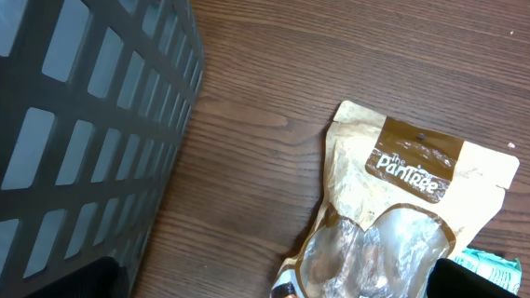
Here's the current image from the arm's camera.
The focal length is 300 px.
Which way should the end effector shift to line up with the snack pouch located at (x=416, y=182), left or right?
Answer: right
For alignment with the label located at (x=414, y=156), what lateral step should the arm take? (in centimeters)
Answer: right by 12.8 cm
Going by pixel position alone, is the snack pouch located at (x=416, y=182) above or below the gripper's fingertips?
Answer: above
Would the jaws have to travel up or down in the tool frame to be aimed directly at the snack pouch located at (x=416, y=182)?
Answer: down
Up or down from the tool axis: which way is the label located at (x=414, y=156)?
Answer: down
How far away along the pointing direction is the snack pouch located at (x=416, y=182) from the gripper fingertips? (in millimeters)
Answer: approximately 157 mm
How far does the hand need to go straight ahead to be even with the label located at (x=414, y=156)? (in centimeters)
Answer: approximately 16.9 cm
